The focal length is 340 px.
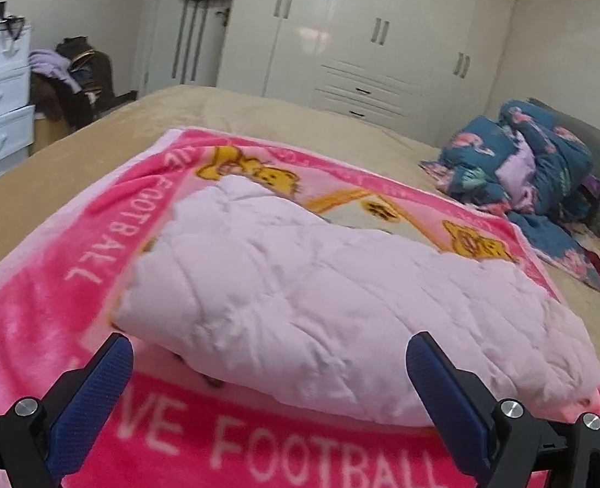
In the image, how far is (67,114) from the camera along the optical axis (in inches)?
50.75

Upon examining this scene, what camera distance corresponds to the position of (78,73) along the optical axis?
1559 mm

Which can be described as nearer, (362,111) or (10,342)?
(10,342)

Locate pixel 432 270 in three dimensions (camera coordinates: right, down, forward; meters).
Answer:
(0.160, 0.032, 0.385)

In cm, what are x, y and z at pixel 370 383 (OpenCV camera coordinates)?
(5.7, 10.9, 24.7)

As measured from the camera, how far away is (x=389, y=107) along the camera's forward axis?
8.822ft

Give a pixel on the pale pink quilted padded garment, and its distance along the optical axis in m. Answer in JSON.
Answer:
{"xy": [323, 302], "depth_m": 0.276}

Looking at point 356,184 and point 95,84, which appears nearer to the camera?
point 356,184

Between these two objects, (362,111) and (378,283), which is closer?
(378,283)

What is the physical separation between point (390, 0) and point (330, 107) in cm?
109.9

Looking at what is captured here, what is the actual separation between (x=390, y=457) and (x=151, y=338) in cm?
24.3

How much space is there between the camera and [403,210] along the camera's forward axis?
2.613 ft

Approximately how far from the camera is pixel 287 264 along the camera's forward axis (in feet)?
0.996

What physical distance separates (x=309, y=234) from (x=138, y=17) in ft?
11.453

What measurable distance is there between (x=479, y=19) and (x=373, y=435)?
10.795 feet

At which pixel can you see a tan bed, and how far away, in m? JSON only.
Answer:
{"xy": [11, 236], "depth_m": 0.353}

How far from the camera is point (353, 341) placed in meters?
0.255

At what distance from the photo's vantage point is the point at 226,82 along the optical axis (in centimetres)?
251.5

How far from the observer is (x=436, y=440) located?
0.291 metres

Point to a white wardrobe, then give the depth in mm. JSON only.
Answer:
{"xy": [378, 39], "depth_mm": 2359}
